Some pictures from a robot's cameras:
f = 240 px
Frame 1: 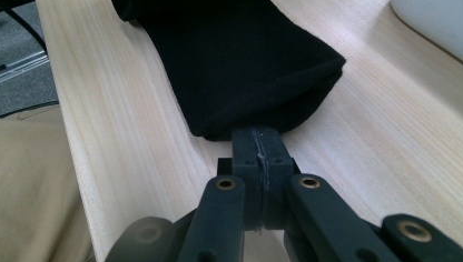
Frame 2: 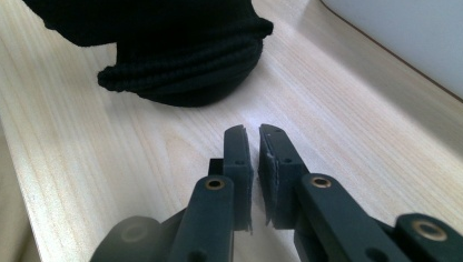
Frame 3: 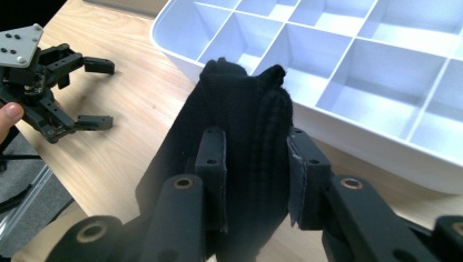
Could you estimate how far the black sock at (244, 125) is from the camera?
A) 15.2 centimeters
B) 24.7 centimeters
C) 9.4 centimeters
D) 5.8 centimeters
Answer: C
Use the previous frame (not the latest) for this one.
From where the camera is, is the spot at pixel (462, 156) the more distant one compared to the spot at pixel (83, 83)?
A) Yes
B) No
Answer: B
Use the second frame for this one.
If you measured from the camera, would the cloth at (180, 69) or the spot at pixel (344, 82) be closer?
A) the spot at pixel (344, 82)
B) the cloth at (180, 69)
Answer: B
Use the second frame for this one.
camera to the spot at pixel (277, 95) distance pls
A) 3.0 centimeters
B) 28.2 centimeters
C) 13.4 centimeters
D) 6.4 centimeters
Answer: C
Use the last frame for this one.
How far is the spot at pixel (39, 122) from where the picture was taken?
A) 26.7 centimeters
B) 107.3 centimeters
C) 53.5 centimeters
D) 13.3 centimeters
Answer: A
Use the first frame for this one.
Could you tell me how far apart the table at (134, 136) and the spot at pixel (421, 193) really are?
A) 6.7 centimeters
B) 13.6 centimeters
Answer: B
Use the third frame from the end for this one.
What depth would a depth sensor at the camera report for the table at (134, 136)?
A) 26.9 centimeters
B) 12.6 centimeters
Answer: B
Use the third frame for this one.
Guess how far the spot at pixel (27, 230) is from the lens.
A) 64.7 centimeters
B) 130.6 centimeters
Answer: B
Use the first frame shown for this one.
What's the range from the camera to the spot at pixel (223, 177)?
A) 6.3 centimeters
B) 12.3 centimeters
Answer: A
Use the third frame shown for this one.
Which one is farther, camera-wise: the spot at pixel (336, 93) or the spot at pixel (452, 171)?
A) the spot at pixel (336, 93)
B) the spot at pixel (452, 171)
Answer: A
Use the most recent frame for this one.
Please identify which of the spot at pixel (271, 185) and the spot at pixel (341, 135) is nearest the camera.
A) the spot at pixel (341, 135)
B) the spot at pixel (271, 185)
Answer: B
